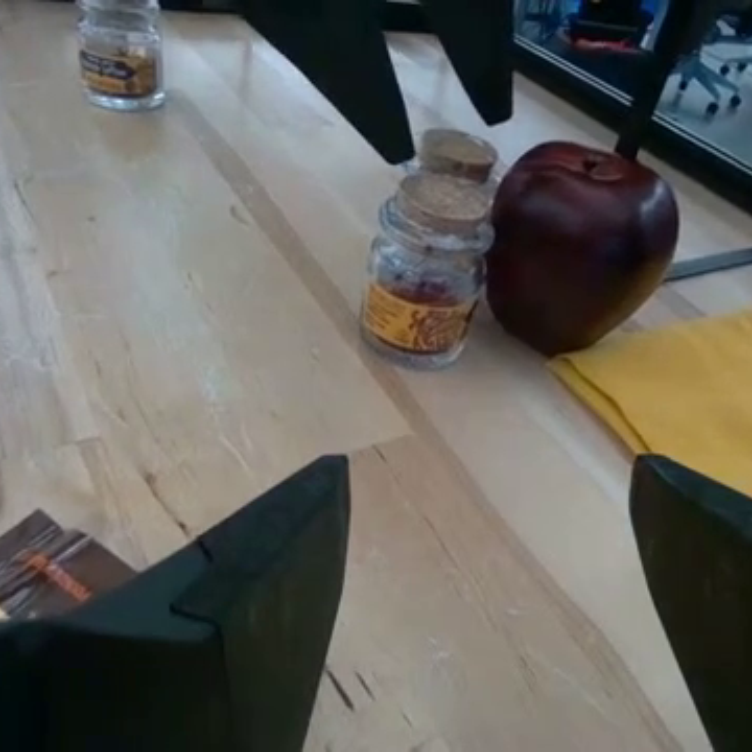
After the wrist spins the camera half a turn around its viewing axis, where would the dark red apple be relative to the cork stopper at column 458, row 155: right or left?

left

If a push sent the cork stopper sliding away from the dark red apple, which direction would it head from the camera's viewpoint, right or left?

left

